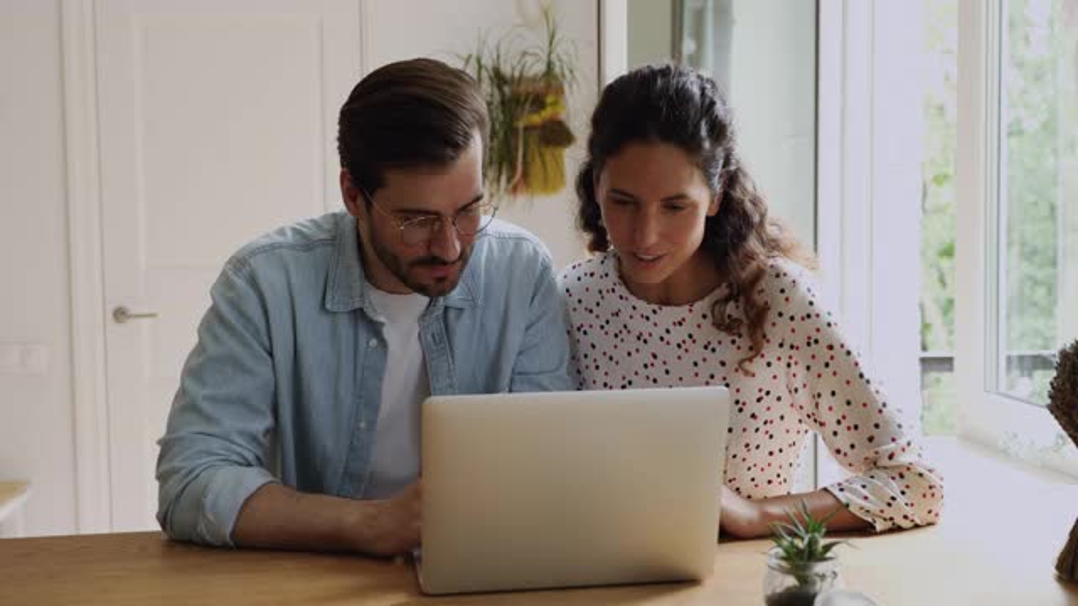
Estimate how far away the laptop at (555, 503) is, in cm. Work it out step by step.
Edge pixels: (423, 491), (723, 481)
Real size ≈ 32.3 cm
Size in the image = √((723 − 423)² + (491 − 481)²) = 300 px
Focal length ≈ 1300 px
Depth = focal length × real size / size in the image = 1300 × 32.3 / 300 = 140.0 cm
